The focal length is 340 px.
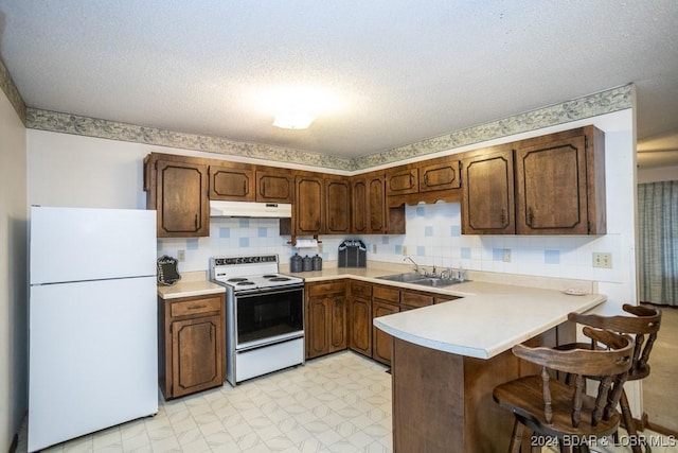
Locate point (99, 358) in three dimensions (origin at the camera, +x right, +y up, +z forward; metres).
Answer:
(-1.65, -0.90, 2.30)

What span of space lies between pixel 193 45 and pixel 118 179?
6.01ft

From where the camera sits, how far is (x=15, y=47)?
71.2 inches

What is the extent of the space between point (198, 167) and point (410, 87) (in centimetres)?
202

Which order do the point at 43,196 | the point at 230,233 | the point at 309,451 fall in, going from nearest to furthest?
the point at 309,451, the point at 43,196, the point at 230,233

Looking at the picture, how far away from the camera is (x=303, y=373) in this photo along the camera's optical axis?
10.6 ft

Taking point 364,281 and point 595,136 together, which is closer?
point 595,136

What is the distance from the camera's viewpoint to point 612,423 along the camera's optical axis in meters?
1.32

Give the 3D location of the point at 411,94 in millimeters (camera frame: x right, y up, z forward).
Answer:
(533, 964, 2467)

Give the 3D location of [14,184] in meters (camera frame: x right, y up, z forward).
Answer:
(-2.19, 0.29, 2.27)

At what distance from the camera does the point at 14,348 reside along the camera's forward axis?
2.24m

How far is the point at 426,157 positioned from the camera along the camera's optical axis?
3727 millimetres

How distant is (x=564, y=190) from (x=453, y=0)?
1.63 m

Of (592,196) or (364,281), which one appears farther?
(364,281)

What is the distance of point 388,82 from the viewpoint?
2248mm

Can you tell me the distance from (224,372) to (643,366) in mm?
2983

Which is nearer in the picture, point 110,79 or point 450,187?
point 110,79

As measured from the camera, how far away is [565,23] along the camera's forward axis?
5.37 feet

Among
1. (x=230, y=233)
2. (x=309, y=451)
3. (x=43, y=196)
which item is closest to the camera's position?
(x=309, y=451)

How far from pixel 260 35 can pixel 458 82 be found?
4.35 feet

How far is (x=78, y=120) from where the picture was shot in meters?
2.86

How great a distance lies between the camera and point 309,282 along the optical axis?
349 cm

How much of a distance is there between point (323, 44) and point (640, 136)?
157 inches
